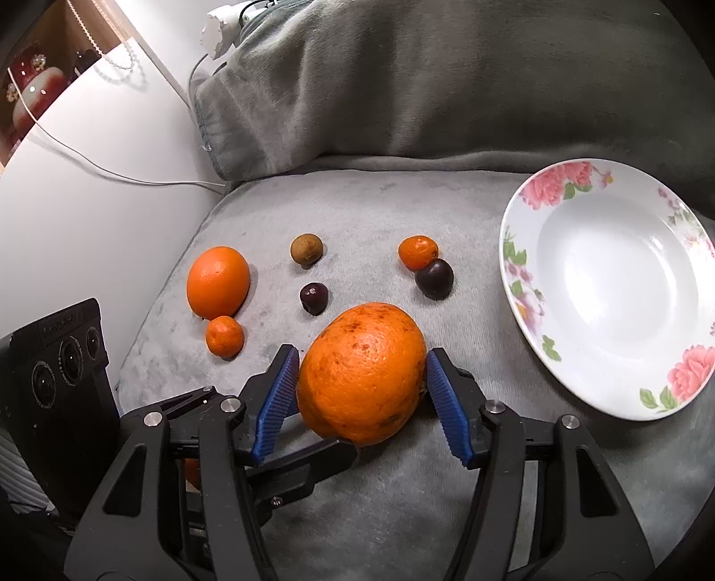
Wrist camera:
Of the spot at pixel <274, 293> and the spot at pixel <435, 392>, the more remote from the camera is the spot at pixel <274, 293>.
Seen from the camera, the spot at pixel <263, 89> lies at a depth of 0.243 metres.
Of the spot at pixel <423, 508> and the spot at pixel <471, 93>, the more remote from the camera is the spot at pixel <471, 93>.
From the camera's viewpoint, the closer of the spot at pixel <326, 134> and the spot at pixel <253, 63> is the spot at pixel <253, 63>.
